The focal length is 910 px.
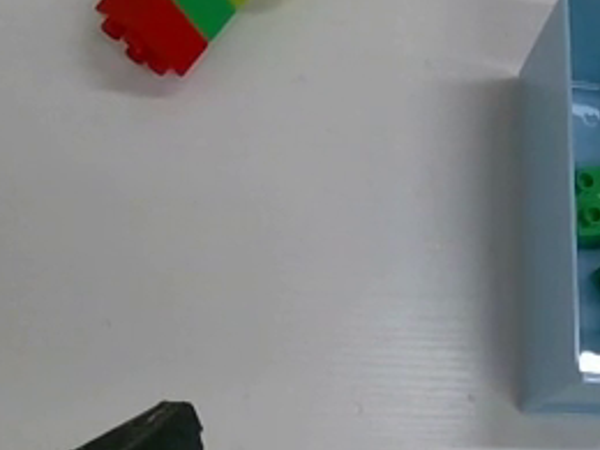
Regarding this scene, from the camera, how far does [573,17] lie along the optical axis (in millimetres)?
386

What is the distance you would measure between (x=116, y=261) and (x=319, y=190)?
0.09m

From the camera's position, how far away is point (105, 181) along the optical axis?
400 millimetres

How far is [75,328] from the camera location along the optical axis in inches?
14.86

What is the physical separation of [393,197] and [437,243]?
2.9cm

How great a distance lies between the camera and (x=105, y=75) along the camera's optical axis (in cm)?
41.8

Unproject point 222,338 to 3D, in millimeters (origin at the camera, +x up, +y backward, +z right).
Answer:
(-47, -380, -31)

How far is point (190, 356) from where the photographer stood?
0.38 meters

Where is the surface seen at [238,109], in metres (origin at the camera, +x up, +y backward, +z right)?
(0.050, -0.417, -0.025)

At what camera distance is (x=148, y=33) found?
390 millimetres

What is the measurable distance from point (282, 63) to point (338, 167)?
5.5cm

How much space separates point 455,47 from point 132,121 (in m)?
0.15

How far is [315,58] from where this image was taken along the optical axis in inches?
16.86

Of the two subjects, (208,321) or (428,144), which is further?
(428,144)

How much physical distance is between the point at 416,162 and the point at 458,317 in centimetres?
7.4

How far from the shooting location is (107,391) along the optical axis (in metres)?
0.37

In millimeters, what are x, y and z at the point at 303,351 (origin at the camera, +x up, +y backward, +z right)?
(-53, -379, 2)

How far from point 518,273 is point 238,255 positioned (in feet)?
0.40

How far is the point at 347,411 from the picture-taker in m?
0.37
